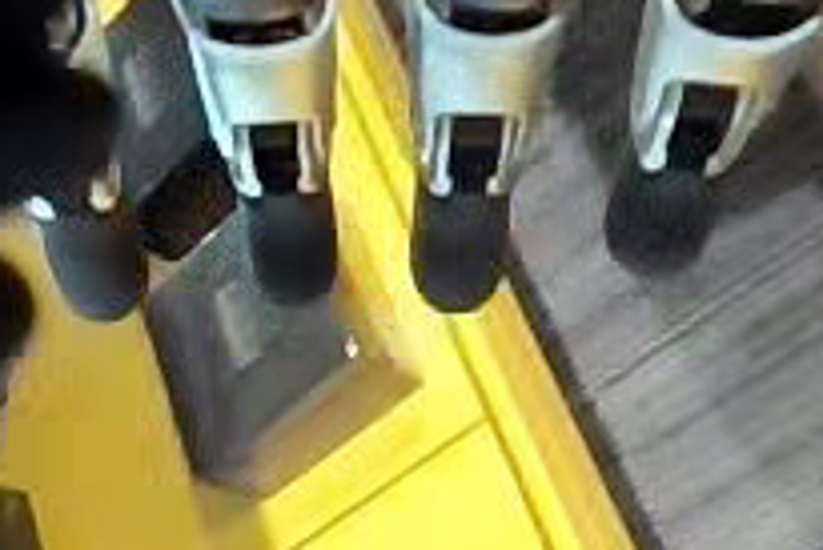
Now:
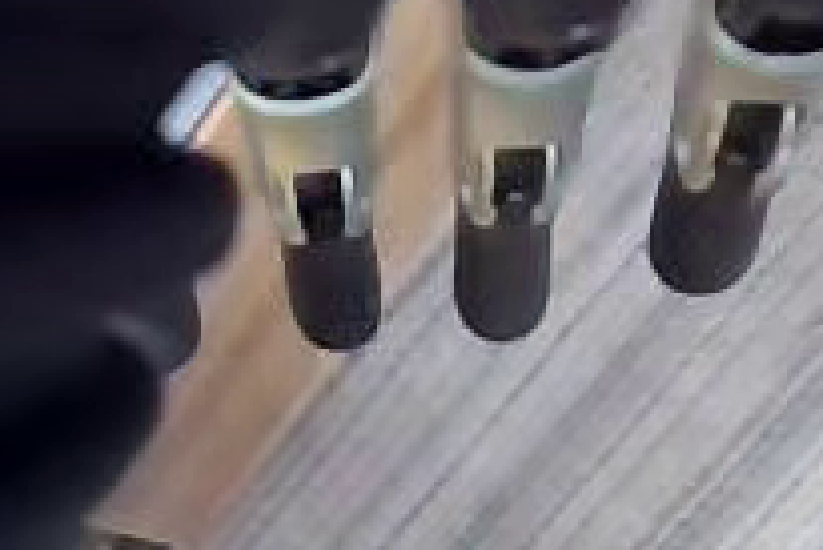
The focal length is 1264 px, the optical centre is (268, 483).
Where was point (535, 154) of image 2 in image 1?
moved
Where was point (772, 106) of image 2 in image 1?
on the gripper
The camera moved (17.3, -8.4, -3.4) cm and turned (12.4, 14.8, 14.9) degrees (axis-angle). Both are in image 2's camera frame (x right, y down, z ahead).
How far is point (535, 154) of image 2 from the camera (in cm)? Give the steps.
Match in image 1: it moved, so can't triangulate
Depth by eye ≈ 17.7 cm
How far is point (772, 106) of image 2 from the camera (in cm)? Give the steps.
Match in image 1: it moves with the camera, so can't triangulate
Depth by eye ≈ 14.6 cm
